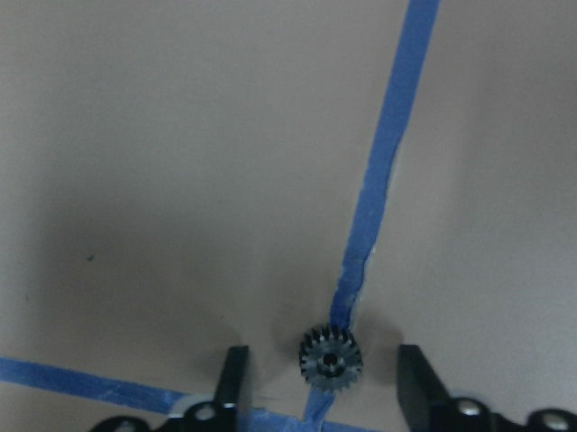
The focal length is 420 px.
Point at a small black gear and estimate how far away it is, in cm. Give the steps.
Pixel: (329, 355)
Edge pixels: (322, 326), (336, 389)
Size in the image = √((336 - 322)² + (389 - 326)²) = 65 px
Physical size ≈ 2.2 cm
Depth = focal length · physical size / size in the image = 420 · 2.2 / 65 = 14.2 cm
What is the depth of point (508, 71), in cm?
14.1
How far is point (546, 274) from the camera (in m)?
0.151
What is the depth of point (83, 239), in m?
0.149
